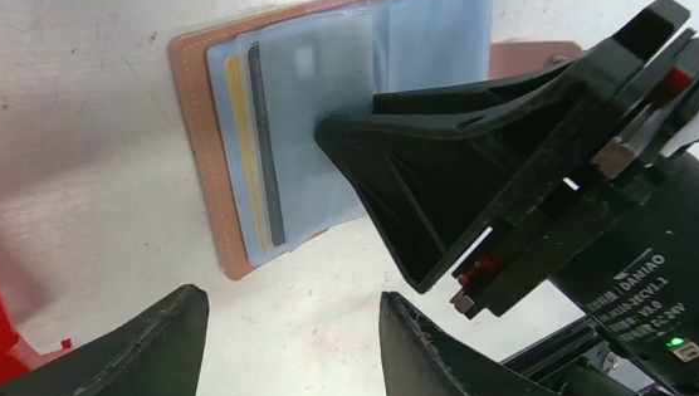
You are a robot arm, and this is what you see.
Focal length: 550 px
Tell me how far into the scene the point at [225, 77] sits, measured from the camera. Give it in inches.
8.2 in
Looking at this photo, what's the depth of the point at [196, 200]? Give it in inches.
8.6 in
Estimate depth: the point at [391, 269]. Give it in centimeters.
31.5 cm
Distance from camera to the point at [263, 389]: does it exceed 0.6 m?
no
